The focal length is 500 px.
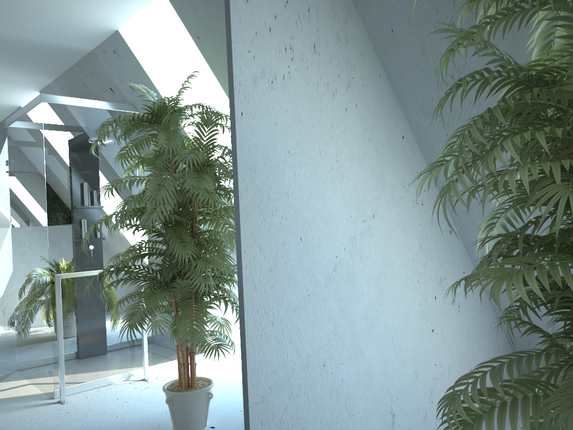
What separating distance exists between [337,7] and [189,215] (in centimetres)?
115

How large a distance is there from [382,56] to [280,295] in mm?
1213

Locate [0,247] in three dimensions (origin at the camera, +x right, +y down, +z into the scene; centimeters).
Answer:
(-73, 8, 126)

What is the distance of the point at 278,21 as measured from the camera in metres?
1.91

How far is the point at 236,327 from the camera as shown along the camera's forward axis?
1.74 meters

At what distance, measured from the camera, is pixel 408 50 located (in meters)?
2.19

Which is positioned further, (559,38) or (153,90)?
(559,38)

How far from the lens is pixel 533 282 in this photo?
965 mm

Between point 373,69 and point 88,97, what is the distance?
4.37 ft

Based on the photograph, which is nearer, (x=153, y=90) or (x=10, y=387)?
(x=10, y=387)

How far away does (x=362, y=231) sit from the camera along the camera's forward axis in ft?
7.15

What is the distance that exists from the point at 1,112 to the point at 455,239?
2215mm

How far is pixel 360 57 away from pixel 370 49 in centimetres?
9

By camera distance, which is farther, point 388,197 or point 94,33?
point 388,197

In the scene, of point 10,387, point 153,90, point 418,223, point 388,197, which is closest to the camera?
point 10,387

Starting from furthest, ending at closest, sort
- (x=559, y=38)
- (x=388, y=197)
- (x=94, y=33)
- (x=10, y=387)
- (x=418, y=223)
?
(x=418, y=223), (x=388, y=197), (x=559, y=38), (x=94, y=33), (x=10, y=387)

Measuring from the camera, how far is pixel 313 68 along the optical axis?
6.62ft

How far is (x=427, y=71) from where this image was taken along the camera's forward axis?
2.20 m

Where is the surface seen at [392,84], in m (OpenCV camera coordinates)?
(0.50, -0.62, 2.35)

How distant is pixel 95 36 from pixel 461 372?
2380 millimetres

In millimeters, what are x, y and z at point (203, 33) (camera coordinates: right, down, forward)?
(-282, -621, 1696)

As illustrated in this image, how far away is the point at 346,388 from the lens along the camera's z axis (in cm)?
207

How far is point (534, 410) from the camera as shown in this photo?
1.05 meters
